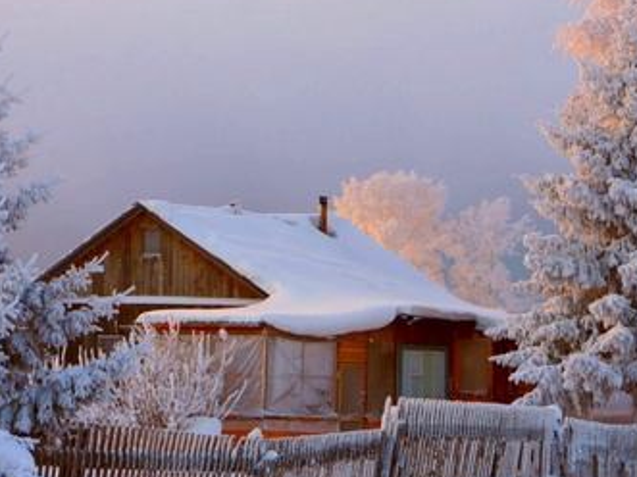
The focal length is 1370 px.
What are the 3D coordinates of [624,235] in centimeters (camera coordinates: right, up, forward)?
(568, 5, 2534)

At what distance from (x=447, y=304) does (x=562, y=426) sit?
690 inches

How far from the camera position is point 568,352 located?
25.7m

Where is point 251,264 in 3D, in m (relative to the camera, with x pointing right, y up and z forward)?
(-1.75, -0.68, 35.74)

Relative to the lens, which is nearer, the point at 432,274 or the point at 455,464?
the point at 455,464

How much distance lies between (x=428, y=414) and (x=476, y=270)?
48169 mm

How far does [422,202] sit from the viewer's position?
63587 mm

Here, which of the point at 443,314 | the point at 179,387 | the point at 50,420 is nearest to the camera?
the point at 50,420

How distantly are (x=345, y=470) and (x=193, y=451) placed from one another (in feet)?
7.23

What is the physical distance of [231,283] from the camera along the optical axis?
118ft

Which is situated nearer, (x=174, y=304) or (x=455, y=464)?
(x=455, y=464)

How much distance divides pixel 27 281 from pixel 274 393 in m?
20.1

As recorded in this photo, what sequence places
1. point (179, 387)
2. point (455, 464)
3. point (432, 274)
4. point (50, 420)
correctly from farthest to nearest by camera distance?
point (432, 274) > point (179, 387) > point (455, 464) > point (50, 420)

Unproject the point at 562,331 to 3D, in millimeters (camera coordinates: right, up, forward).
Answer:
(4516, -1725, 25250)

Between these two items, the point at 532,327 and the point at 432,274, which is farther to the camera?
the point at 432,274

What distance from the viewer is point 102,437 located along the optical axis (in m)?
14.5

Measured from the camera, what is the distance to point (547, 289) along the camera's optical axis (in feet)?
84.6

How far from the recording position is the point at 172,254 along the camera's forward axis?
1457 inches

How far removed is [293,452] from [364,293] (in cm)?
2139

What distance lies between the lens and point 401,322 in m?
35.8

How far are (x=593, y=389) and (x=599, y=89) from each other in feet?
18.4

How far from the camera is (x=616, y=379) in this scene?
24.2 metres

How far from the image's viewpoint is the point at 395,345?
120 ft
